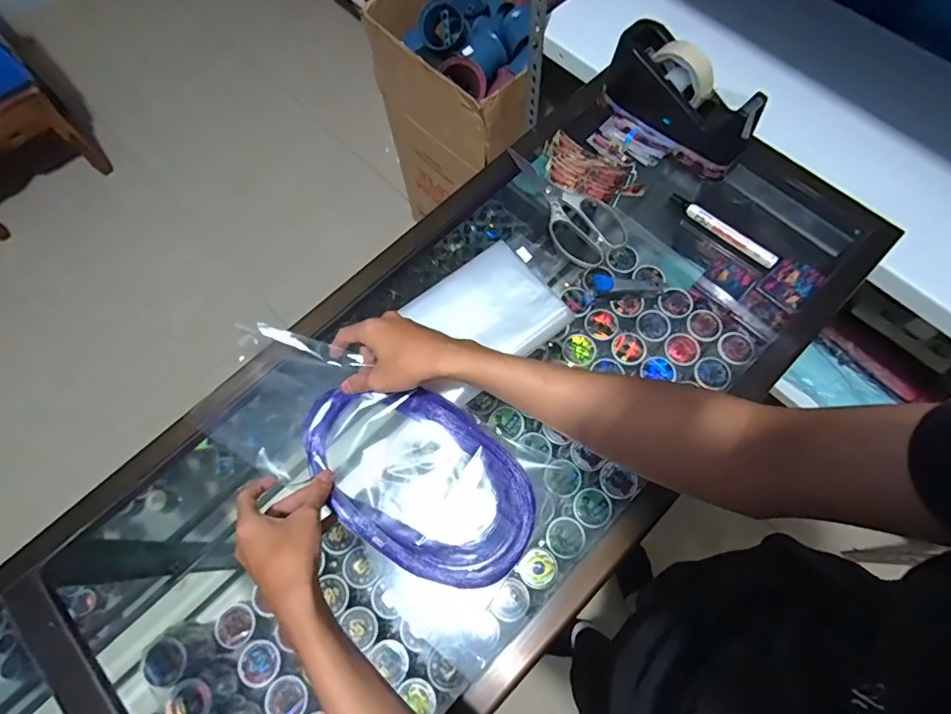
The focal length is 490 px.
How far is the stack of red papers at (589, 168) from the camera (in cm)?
64.2
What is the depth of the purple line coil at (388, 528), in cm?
50.6
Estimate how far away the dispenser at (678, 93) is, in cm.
60.7
